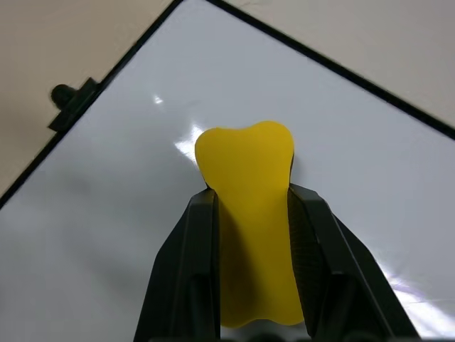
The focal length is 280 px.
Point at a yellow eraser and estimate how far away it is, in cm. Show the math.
Position in the image: (244, 163)
Edge pixels: (243, 128), (253, 319)
Size in the image = √((253 − 243)² + (319 − 128)²) = 191 px
Actual size ≈ 6.6 cm
Distance = focal length × actual size / size in the image = 280 × 6.6 / 191 = 9.7 cm
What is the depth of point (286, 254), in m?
0.092
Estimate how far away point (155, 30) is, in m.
0.145
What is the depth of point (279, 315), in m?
0.090
